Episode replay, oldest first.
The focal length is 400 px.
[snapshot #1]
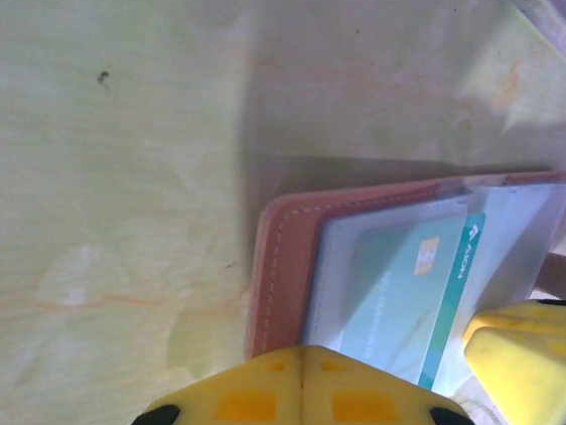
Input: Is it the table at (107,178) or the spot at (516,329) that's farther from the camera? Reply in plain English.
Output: The spot at (516,329), it's more distant.
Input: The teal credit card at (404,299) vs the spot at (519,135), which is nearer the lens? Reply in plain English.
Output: It looks like the teal credit card at (404,299) is nearer.
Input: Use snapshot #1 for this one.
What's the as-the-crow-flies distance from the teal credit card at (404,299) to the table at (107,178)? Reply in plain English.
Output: approx 8.6 cm
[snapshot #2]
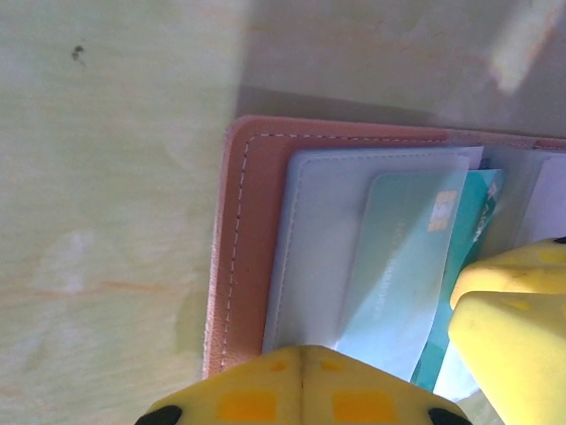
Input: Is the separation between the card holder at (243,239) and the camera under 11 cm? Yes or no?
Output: Yes.
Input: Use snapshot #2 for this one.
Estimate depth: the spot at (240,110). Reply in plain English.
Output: 7.2 cm from the camera.
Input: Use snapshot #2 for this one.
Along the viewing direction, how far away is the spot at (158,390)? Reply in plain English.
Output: Its depth is about 8.7 cm.
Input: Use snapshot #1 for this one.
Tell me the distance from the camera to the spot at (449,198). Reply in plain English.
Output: It's 11.1 cm away.
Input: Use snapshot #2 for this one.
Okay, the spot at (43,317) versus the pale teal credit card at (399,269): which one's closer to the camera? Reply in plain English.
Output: The spot at (43,317), by the look of it.
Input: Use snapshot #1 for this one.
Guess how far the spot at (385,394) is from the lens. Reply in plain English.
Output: 6.9 cm or so.
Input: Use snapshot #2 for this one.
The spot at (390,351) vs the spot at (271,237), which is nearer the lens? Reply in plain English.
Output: Going with the spot at (271,237).
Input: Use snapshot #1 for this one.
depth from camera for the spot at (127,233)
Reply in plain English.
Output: I'd say 7.1 cm.
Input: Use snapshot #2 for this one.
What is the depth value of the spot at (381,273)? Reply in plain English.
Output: 9.6 cm from the camera.
